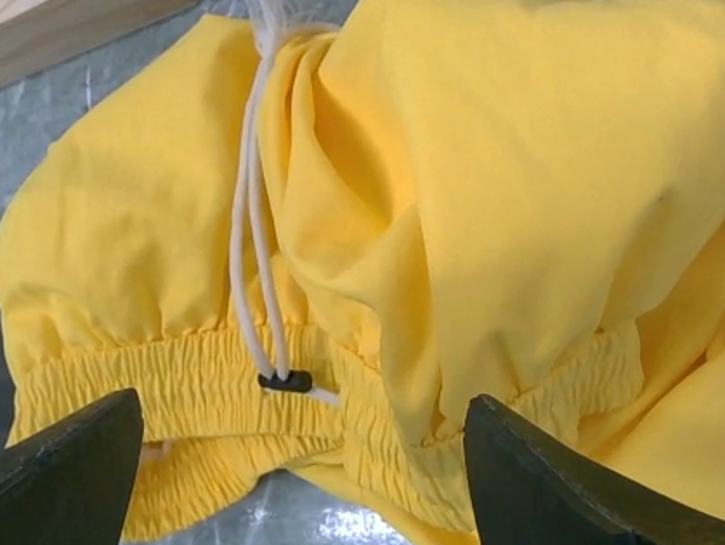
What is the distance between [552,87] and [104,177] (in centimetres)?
20.1

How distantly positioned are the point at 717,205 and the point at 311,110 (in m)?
0.126

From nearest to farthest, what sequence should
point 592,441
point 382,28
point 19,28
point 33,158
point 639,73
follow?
point 639,73 → point 382,28 → point 592,441 → point 19,28 → point 33,158

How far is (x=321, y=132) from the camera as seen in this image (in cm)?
23.4

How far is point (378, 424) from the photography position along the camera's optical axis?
22.4 cm

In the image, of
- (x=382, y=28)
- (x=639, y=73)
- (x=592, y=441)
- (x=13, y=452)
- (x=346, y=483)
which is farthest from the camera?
(x=346, y=483)

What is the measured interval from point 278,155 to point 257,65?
69 millimetres

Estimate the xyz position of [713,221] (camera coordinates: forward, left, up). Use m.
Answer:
(0.176, -0.088, 0.013)

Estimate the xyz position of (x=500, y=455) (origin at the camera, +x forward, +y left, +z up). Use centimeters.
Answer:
(11.9, -2.4, -3.2)

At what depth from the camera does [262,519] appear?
338 millimetres

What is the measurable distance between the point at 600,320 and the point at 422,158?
0.221ft

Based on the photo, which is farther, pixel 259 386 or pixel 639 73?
pixel 259 386

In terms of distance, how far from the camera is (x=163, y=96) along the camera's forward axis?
0.294 m

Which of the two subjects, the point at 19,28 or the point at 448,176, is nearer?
the point at 448,176

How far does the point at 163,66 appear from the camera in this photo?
30.0 centimetres

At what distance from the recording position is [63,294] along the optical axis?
0.294 meters

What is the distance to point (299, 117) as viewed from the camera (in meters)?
0.229

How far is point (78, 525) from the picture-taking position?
0.109 meters

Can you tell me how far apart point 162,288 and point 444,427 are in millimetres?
162

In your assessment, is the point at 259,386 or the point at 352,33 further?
the point at 259,386

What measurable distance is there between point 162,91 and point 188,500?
0.189 metres

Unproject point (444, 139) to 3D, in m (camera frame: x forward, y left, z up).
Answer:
(0.172, -0.020, 0.032)

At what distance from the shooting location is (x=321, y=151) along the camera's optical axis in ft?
0.731
